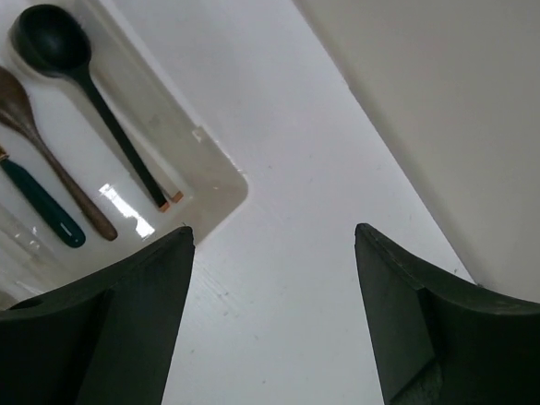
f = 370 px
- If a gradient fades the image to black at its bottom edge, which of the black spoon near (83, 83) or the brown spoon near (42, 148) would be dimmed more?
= the brown spoon
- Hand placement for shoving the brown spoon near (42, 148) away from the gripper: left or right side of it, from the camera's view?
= right
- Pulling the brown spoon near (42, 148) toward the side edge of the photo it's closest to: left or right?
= left
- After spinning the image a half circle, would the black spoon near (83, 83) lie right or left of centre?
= right
